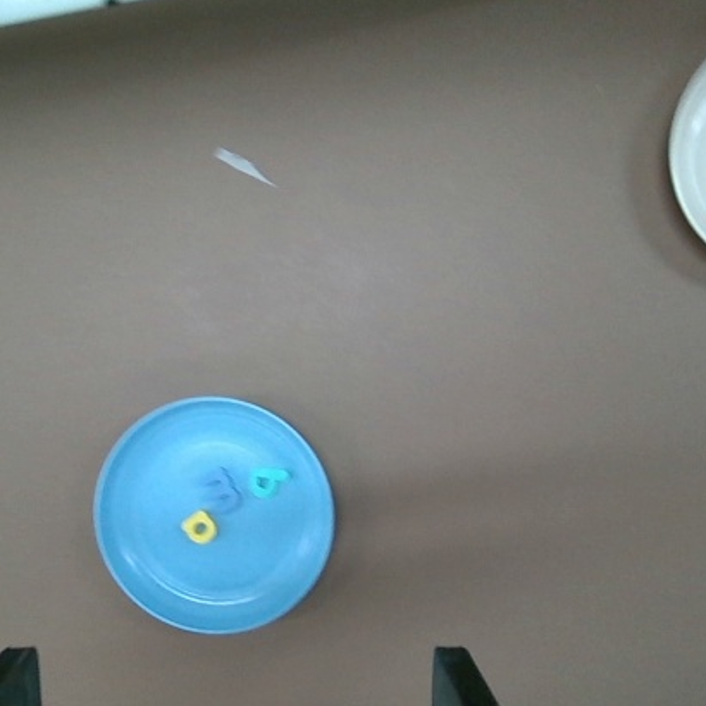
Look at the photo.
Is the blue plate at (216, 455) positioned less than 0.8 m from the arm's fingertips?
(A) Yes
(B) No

A

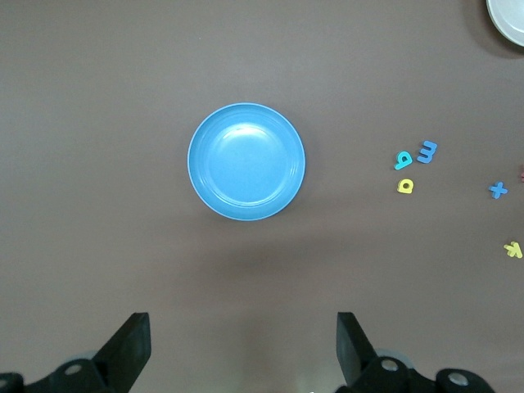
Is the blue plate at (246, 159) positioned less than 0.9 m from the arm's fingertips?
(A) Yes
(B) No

A

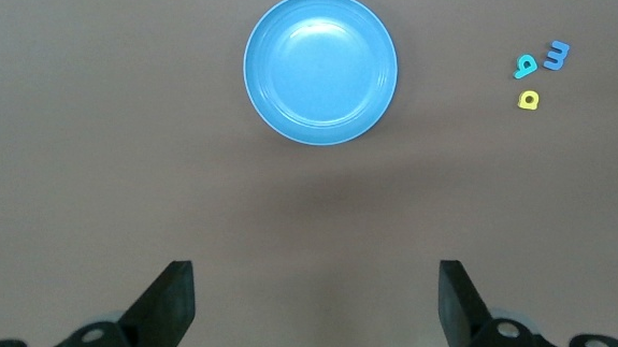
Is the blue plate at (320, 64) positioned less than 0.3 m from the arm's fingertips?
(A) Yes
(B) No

B

